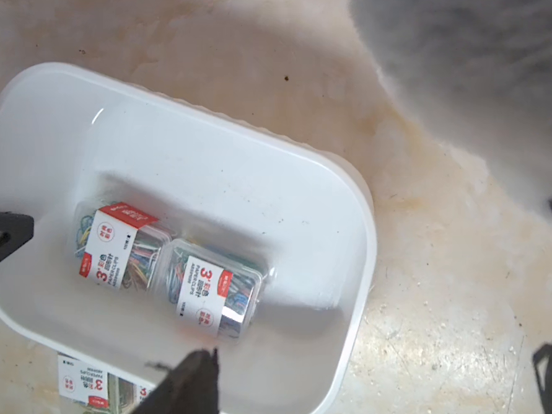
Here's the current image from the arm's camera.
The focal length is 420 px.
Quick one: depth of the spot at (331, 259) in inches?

about 12.1 inches

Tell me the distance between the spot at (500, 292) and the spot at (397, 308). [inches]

about 2.8 inches

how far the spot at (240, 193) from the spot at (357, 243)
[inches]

about 3.8 inches

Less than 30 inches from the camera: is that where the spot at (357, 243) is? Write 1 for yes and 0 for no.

1

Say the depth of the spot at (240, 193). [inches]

about 12.9 inches

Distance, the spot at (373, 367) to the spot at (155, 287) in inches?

about 6.7 inches

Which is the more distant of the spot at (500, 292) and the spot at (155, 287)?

the spot at (155, 287)

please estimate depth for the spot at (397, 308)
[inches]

about 11.6 inches

